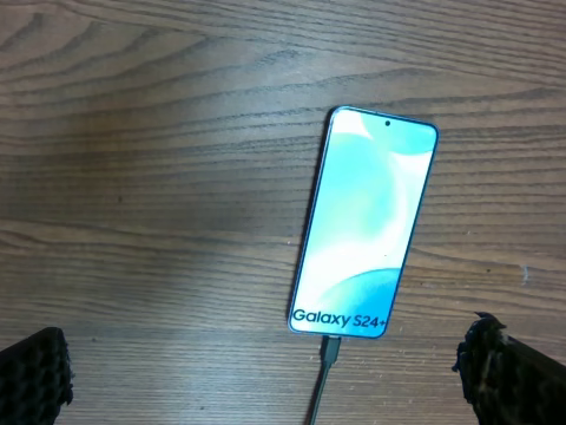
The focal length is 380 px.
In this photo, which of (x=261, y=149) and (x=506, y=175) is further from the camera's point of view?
(x=506, y=175)

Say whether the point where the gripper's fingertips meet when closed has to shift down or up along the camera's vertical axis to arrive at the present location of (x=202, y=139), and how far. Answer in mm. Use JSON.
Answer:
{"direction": "up", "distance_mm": 79}

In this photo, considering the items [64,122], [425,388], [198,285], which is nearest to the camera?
[64,122]

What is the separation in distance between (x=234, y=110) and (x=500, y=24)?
0.183 metres

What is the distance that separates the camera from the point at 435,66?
0.256 m

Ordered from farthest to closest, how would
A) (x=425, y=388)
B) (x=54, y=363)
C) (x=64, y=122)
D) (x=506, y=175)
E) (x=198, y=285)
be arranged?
1. (x=425, y=388)
2. (x=506, y=175)
3. (x=198, y=285)
4. (x=64, y=122)
5. (x=54, y=363)

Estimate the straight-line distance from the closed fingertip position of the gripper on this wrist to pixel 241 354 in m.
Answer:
0.199

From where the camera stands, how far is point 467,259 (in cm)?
29.7

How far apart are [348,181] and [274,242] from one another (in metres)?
0.064

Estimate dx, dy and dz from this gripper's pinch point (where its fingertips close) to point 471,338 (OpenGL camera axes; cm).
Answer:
(5.3, 0.4, 0.0)

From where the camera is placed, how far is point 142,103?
225 mm

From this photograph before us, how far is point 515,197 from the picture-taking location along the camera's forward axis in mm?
293

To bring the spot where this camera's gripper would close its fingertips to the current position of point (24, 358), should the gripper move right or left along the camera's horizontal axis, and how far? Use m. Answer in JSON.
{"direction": "left", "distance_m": 0.044}

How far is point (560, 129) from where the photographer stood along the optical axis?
286 mm

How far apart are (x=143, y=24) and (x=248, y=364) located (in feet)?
0.780

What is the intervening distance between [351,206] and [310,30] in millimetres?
113

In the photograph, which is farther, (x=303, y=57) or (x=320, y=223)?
(x=320, y=223)

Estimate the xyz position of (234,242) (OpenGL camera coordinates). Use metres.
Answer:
(-0.033, -0.020, -0.258)

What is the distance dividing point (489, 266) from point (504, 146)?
0.090 meters

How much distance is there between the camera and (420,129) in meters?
0.254

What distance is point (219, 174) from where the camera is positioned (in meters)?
0.245

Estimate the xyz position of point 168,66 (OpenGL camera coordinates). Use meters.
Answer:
(-0.069, 0.087, -0.223)

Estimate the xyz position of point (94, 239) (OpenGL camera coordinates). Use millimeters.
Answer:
(-121, -17, -238)

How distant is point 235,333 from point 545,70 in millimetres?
282

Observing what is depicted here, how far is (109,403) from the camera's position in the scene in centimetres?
26.8

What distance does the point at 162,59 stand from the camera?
222 millimetres

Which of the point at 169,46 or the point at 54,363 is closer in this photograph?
the point at 54,363
